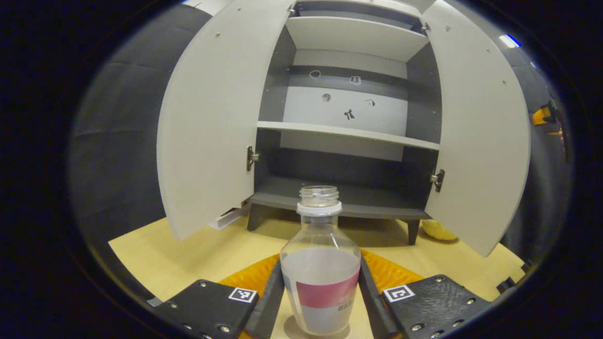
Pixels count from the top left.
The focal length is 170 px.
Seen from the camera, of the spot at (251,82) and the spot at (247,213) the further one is the spot at (247,213).
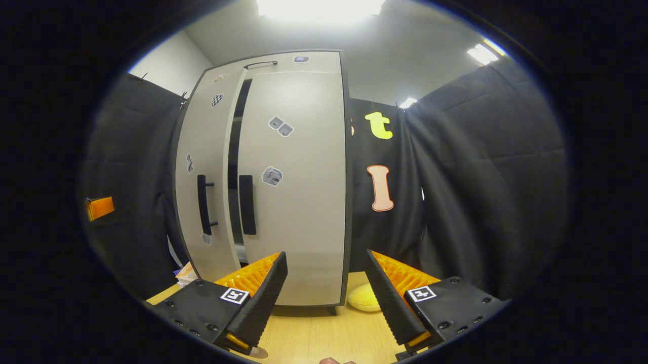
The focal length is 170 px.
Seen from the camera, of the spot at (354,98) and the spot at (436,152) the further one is the spot at (354,98).
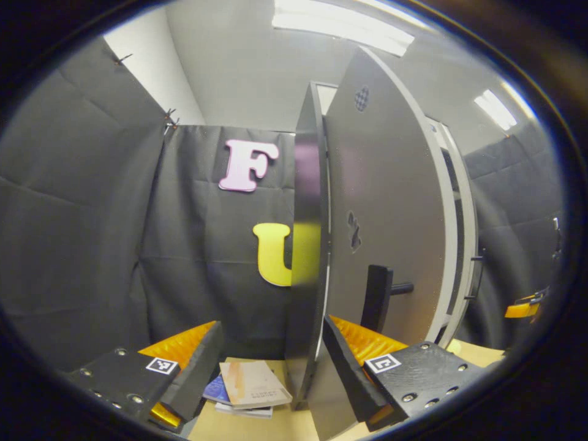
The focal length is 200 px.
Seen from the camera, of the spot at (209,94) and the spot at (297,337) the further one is the spot at (209,94).
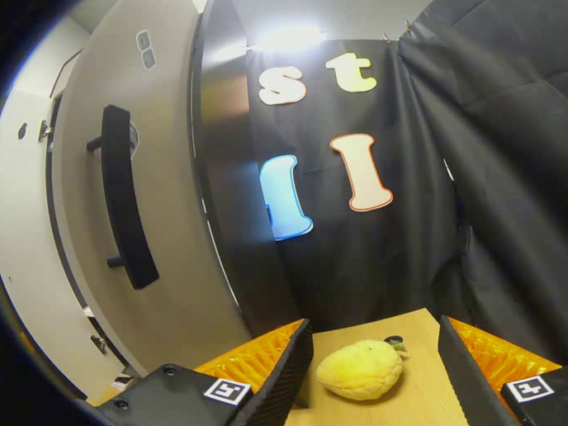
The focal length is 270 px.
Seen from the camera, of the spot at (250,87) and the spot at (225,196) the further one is the spot at (250,87).
